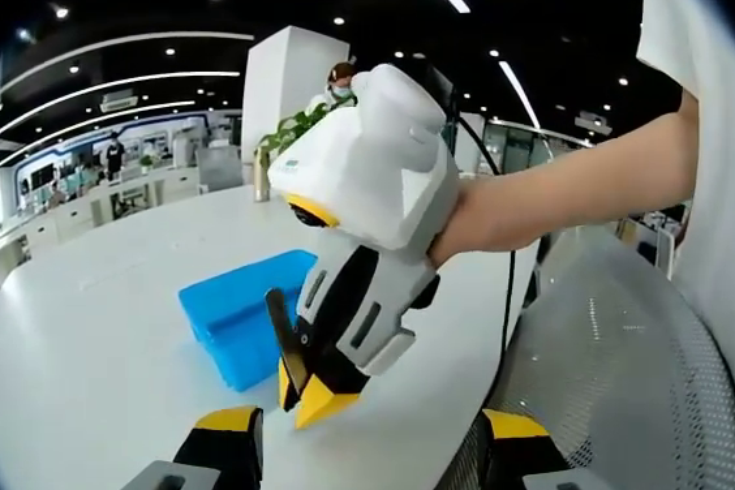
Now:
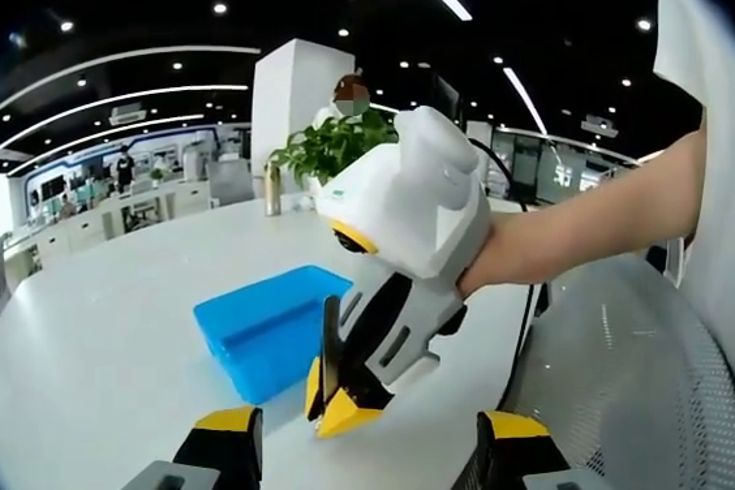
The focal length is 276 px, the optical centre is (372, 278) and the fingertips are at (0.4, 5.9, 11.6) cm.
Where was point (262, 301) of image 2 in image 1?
[248, 285]
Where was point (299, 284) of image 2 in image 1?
[286, 268]
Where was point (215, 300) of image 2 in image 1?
[200, 284]
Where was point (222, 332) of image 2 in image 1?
[207, 318]
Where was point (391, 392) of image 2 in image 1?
[366, 374]
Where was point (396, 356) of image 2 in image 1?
[368, 335]
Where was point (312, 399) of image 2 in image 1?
[285, 390]
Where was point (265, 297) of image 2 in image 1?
[251, 281]
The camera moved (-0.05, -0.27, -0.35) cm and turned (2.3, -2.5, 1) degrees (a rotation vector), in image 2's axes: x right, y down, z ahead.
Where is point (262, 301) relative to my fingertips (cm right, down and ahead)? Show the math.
Match in image 1: (248, 285)
Lens distortion: small
Without the rotation = (248, 285) rotated by (-2.3, 2.5, -1) degrees = (262, 298)
Shift in y = 298 - 301 = -3 px, too small to triangulate
Depth by eye ≈ 30.8 cm
Right of the camera ≈ -13.1 cm
Down from the camera ≈ 2.7 cm
Offset = (right, down, depth) - fingertips = (-13.1, 2.7, 30.8) - (0.4, 5.9, 11.6) = (-13.5, -3.2, 19.2) cm
Is that point where the fingertips would close? no
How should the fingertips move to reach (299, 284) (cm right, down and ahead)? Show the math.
Match in image 1: (286, 268)
Lens distortion: small
Without the rotation = (286, 268) rotated by (-2.3, 2.5, -1) degrees = (299, 281)
Shift in y = 281 - 284 = -3 px, too small to triangulate
Depth by eye ≈ 34.3 cm
Right of the camera ≈ -9.4 cm
Down from the camera ≈ 0.8 cm
Offset = (right, down, depth) - fingertips = (-9.4, 0.8, 34.3) - (0.4, 5.9, 11.6) = (-9.8, -5.1, 22.7) cm
Is that point where the fingertips would close? no
